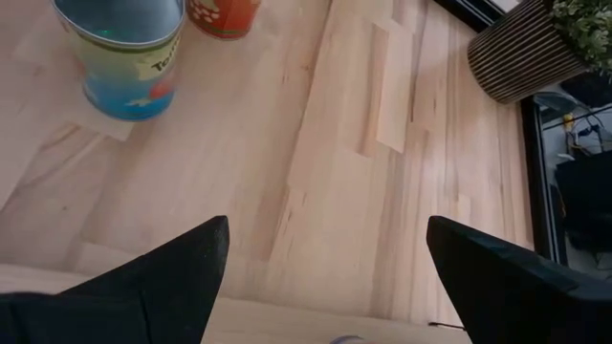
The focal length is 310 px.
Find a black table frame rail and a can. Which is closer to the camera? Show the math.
Black table frame rail: at (479, 19), depth: about 53.7 cm
Can: at (222, 17), depth: about 28.5 cm
Comparison: 28.5 < 53.7
Closer: can
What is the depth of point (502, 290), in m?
0.073
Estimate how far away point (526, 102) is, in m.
0.544
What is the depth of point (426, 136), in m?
0.412
